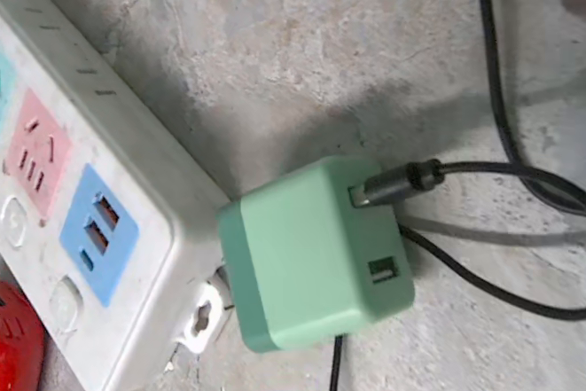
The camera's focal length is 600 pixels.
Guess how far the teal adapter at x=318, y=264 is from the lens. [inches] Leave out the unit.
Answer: 5.9
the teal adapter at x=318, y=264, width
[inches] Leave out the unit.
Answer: 1.9
